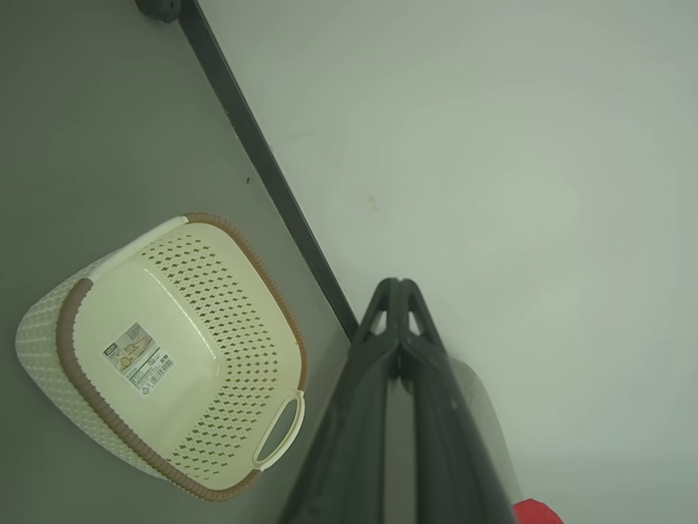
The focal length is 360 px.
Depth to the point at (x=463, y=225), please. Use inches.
25.1in.
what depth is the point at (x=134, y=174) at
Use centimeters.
54.1cm.
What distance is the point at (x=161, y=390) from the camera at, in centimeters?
49.8cm.
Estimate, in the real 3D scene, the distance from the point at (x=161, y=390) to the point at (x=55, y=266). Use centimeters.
19.8cm.
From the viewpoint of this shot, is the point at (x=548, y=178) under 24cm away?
No.
